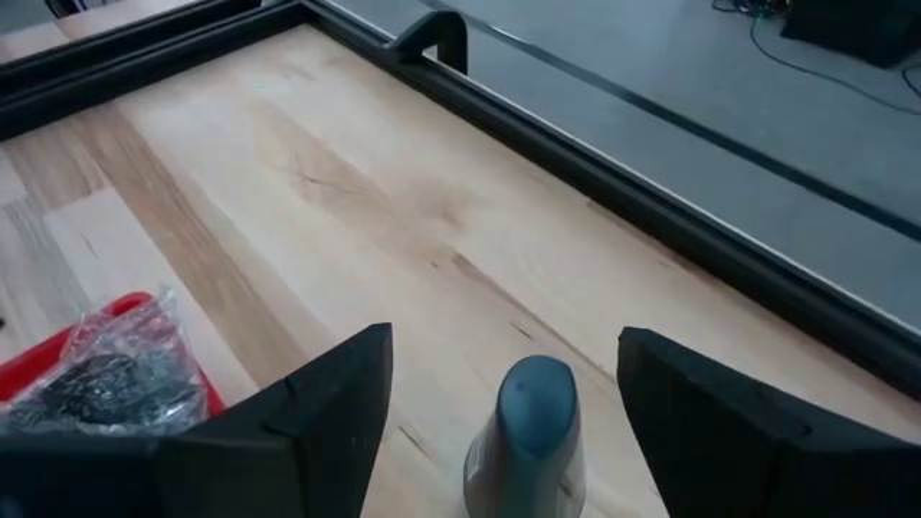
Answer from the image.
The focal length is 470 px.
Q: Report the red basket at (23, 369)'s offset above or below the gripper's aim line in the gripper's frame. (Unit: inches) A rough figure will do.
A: Down 2 in.
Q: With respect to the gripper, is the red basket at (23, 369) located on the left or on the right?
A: Left.
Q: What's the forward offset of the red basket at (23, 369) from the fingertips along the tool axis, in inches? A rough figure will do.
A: 2 in.
